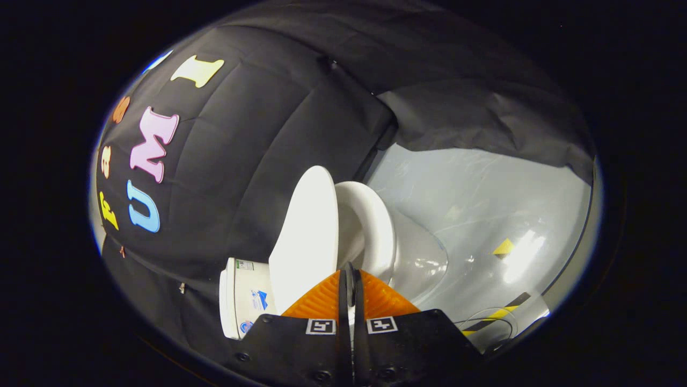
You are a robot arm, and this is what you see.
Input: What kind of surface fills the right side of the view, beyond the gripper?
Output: It is a smooth, glossy grey surface that reflects bright light.
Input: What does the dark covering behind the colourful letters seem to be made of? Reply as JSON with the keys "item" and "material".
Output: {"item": "dark covering", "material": "creased black fabric or paper-like sheeting"}
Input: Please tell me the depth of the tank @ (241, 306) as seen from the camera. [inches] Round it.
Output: 12 inches
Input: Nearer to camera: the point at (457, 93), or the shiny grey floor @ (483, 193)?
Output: The shiny grey floor @ (483, 193)
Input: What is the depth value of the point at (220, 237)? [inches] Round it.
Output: 30 inches
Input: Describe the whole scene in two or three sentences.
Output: A wide-angle view looks past a gripper with orange fingers and black-and-white square markers toward a white toilet with its lid raised. The toilet stands on a glossy grey surface, with dark sheeting behind it. Colourful letter shapes are attached to the dark sheeting on the left.
